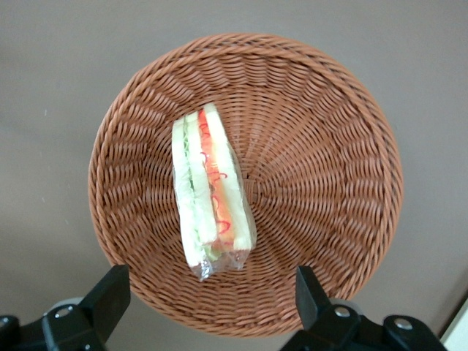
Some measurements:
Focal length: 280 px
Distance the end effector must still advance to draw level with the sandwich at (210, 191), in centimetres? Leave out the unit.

5.8

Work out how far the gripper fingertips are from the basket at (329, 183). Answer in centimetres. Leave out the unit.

18.5

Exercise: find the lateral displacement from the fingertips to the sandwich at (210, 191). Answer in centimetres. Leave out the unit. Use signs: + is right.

-0.7

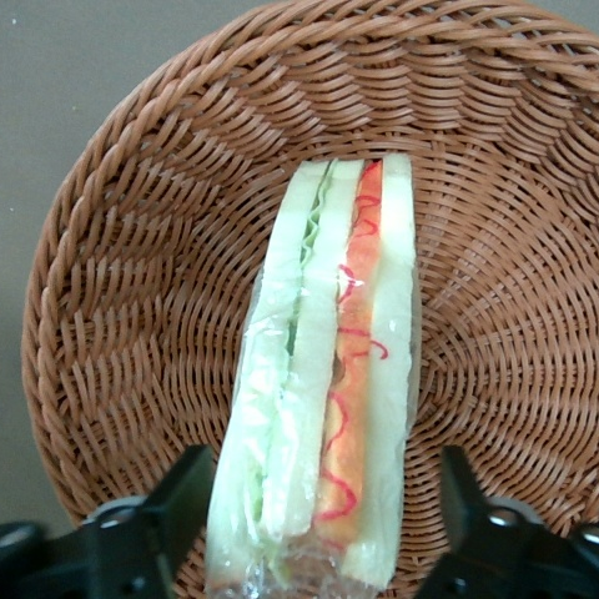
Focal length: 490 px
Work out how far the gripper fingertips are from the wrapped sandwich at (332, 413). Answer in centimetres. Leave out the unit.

4.1

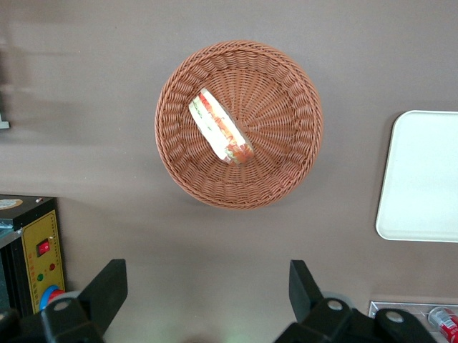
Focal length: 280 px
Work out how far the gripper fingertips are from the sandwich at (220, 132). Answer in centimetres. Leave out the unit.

29.5

